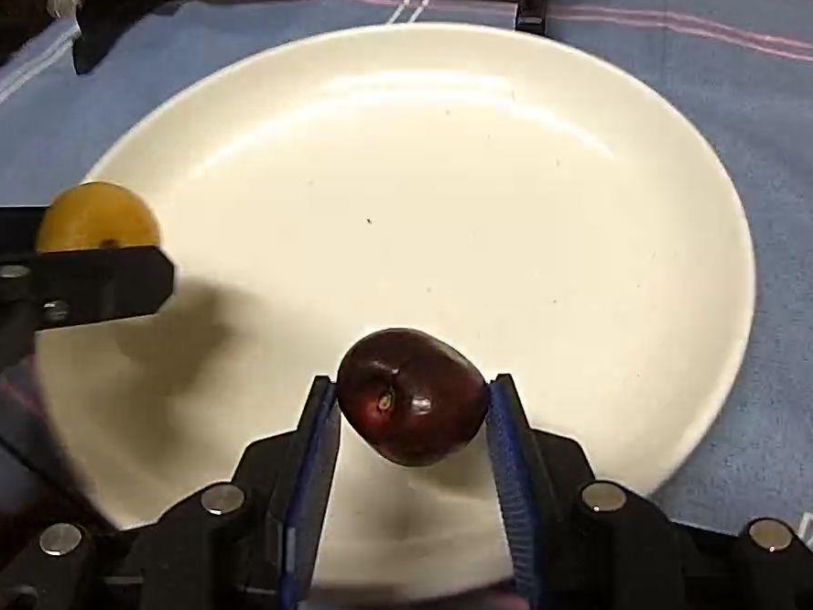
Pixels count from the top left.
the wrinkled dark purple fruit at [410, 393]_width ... 0.031 m
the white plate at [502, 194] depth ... 0.216 m
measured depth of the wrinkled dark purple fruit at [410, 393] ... 0.107 m
